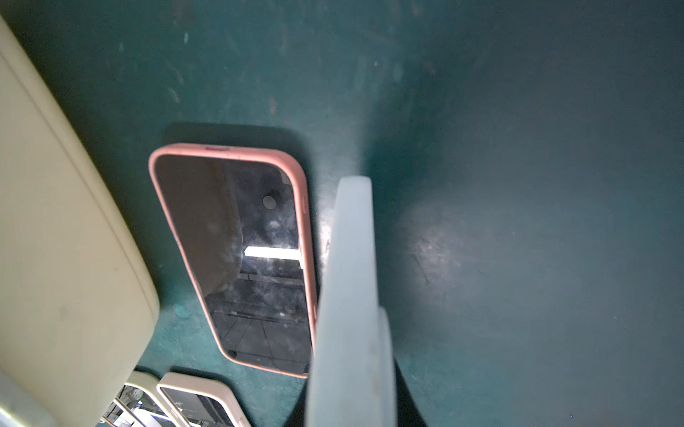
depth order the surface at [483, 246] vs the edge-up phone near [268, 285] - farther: the edge-up phone near [268, 285]
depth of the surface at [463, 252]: 11 cm
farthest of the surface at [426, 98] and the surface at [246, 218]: the surface at [246, 218]
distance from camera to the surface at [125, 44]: 10 cm
